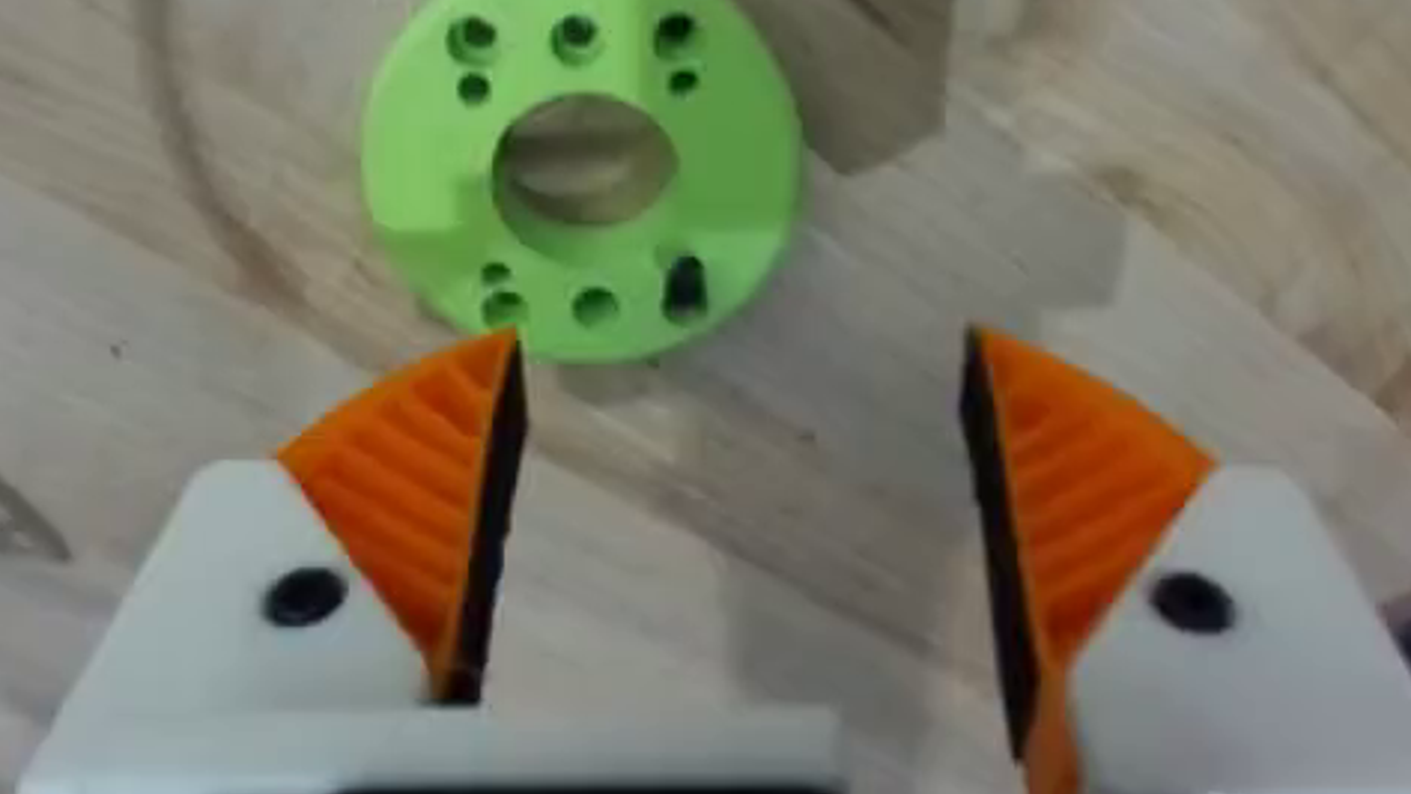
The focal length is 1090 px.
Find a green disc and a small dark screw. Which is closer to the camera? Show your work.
Green disc: at (583, 19), depth ≈ 20.9 cm
Small dark screw: at (1179, 592), depth ≈ 11.6 cm
Depths: 11.6 < 20.9
Answer: small dark screw
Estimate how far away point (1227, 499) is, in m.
0.129
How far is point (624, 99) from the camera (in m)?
0.211
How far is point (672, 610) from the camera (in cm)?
30.6
